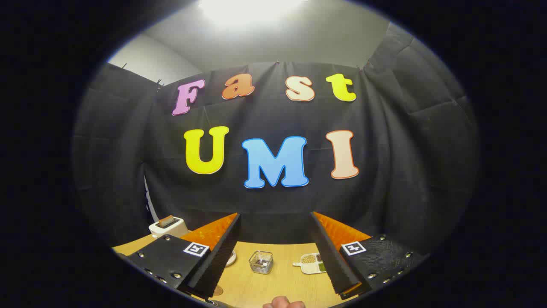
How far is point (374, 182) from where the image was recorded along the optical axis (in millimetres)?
615

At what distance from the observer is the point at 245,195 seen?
673mm

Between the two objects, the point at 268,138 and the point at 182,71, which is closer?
the point at 268,138

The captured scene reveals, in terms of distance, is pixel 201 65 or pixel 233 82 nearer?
pixel 233 82

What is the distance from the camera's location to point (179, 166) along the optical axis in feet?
2.354

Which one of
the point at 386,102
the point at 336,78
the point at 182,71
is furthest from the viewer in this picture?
the point at 182,71

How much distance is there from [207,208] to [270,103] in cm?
75.8

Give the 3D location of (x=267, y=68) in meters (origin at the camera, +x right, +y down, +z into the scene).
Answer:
(-0.058, -0.673, 0.723)

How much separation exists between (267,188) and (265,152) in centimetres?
19.5

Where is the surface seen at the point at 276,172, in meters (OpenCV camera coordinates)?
(0.000, 0.071, 0.665)

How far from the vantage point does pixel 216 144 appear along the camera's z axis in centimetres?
70.1

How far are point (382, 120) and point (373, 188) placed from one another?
44.7 centimetres

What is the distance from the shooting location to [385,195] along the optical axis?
58.6 centimetres

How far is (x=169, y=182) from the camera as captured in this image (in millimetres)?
720

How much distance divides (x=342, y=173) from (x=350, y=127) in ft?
0.929

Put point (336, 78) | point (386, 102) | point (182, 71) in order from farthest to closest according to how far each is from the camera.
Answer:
point (182, 71) > point (336, 78) > point (386, 102)

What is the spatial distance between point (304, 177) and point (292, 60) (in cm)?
89.1

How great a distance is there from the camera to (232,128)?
70.3 cm

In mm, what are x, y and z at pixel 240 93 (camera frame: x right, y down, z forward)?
(-213, -443, 722)

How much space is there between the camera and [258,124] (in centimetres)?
69.3

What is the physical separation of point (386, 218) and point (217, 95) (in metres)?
1.341

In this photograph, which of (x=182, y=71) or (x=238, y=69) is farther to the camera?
(x=182, y=71)

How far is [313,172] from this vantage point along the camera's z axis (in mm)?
655
